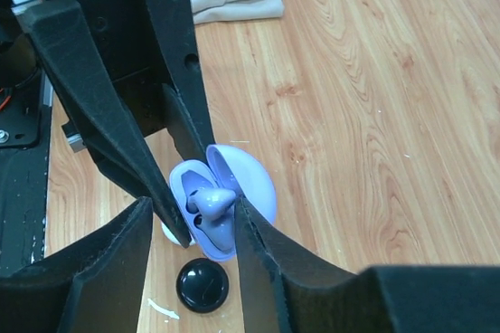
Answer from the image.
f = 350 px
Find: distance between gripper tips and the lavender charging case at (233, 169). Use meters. 0.02
